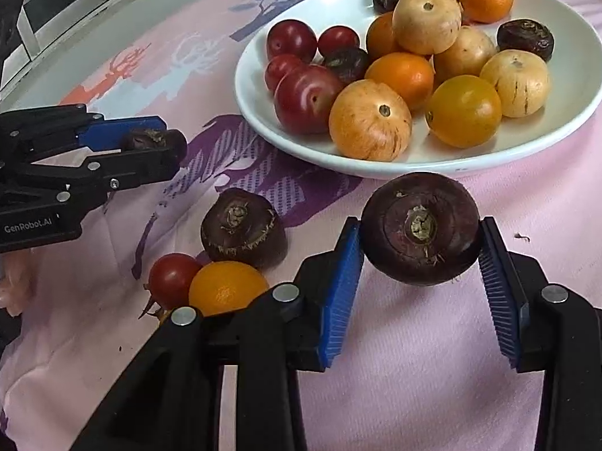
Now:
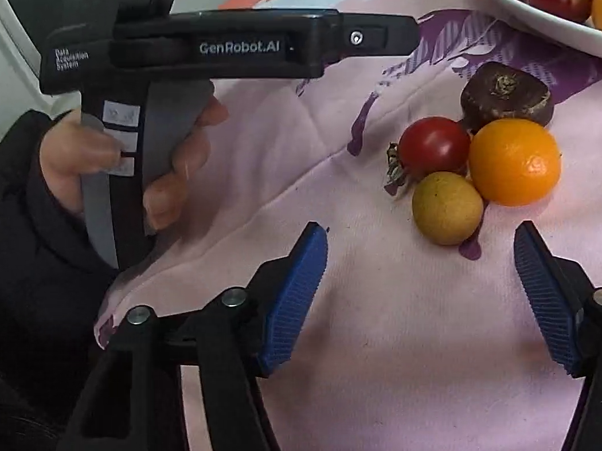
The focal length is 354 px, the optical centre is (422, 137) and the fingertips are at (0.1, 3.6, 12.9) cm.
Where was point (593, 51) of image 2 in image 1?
[330, 167]
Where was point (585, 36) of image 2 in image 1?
[311, 157]
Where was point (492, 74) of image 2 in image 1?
[226, 206]
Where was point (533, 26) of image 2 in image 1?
[276, 141]
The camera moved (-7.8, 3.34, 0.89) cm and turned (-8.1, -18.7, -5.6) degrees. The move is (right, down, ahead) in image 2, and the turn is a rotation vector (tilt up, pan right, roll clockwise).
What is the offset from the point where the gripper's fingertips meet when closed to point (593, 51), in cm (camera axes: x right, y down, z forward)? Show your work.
In image 1: (330, 167)
Lens distortion: too large to triangulate
Depth ≈ 16.4 cm
Right of the camera ≈ 8.8 cm
Down from the camera ≈ -4.5 cm
From the fingertips = (right, down, depth) − fingertips = (8.8, -4.5, 16.4) − (0.1, 3.6, 12.9) = (8.7, -8.1, 3.5) cm
Between the fingers? no
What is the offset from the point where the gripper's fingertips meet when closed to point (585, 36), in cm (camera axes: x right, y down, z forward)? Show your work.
In image 1: (311, 157)
Lens distortion: too large to triangulate
Depth ≈ 15.4 cm
Right of the camera ≈ 7.9 cm
Down from the camera ≈ -4.9 cm
From the fingertips = (right, down, depth) − fingertips = (7.9, -4.9, 15.4) − (0.1, 3.6, 12.9) = (7.8, -8.5, 2.5) cm
Between the fingers? no
